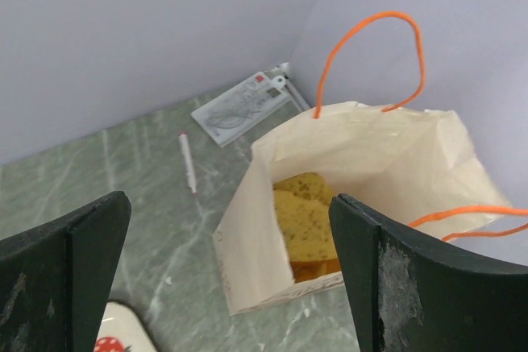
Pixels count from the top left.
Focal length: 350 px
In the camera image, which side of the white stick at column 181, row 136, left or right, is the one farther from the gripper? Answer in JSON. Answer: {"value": "left"}
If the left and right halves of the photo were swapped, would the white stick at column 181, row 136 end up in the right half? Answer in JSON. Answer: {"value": "yes"}
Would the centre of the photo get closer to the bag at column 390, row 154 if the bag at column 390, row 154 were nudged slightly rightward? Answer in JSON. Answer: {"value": "no"}
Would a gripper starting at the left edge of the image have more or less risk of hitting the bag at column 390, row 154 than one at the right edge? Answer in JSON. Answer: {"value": "less"}
